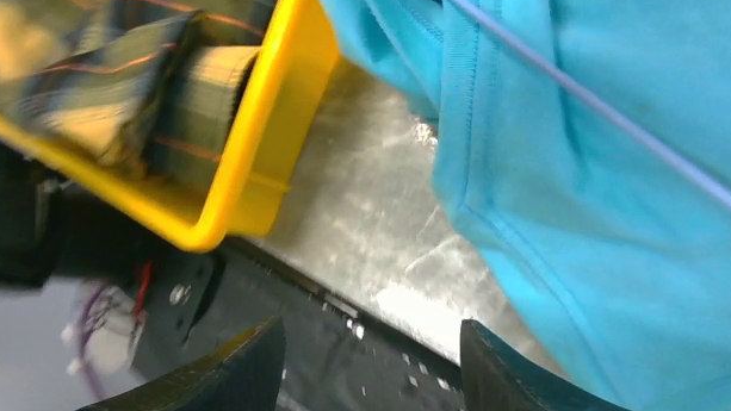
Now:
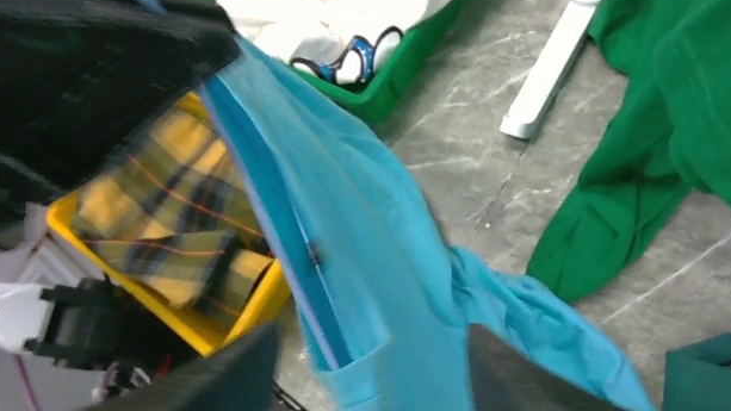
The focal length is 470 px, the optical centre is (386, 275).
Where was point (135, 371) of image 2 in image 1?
[107, 296]
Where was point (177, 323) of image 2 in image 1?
[127, 197]
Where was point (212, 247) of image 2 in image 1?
[154, 44]
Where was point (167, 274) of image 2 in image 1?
[81, 103]
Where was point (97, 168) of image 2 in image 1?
moved
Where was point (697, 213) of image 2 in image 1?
out of view
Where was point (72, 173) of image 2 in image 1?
moved
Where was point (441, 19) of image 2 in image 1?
out of view
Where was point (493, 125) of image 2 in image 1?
out of view
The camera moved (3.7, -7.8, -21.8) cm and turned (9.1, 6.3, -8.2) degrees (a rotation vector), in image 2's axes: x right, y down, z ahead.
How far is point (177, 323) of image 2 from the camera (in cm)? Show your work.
Same point in image 1: (127, 197)
Lens distortion: small
Without the rotation = (127, 197) rotated by (-9.1, -6.3, 8.2) degrees = (71, 228)
Shift in x = 71 - 177 = -106 px
Pixels from centre = 71 - 386 = -315 px
Depth = (focal length × move right - pixels from centre × move ahead) / shift = (470 × 3.7 - (-315) × (-21.8)) / (-106) = (1739 - 6867) / (-106) = -5128 / (-106) = 48.4 cm
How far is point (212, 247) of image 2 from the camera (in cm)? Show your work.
Same point in image 1: (154, 44)
Lens distortion: small
Without the rotation = (154, 44) rotated by (-9.1, -6.3, 8.2) degrees = (136, 87)
Shift in y = 87 - 247 = -160 px
Pixels from centre = 87 - 275 = -188 px
Depth = (focal length × move down - pixels from centre × move ahead) / shift = (470 × (-7.8) - (-188) × (-21.8)) / (-160) = (-3666 - 4098.4) / (-160) = -7764.4 / (-160) = 48.5 cm
